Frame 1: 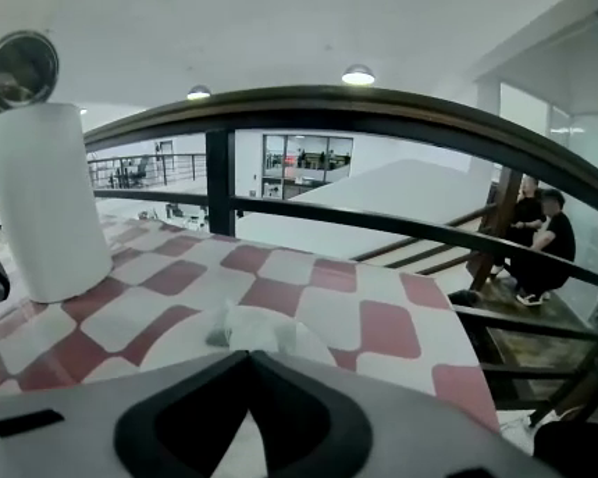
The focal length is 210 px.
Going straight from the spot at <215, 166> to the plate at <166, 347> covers 41.0 centimeters.
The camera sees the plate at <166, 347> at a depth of 14.1 centimeters.
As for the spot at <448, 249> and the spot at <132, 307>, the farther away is the spot at <448, 249>.
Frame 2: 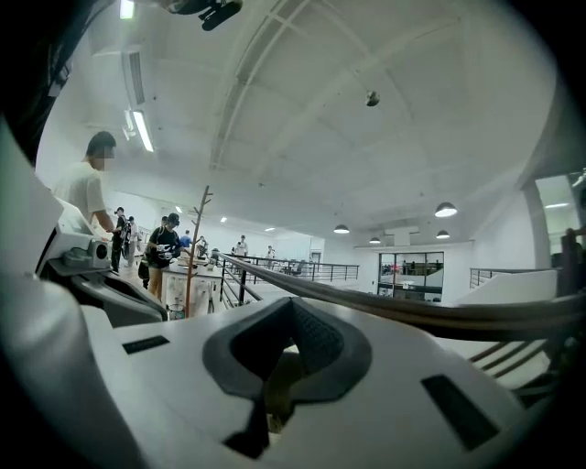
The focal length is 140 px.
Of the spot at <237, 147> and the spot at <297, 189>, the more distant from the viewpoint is the spot at <297, 189>.
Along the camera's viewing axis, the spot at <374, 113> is 182.7 centimeters out.
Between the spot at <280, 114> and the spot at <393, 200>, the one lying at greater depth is the spot at <393, 200>.
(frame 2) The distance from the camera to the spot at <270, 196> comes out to 475.0 centimeters.
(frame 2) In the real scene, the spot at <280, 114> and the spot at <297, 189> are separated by 277.0 centimeters, point to point.
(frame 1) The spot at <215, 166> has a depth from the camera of 44.4 centimeters.
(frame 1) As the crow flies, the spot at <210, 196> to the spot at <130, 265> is 26.5 centimeters.
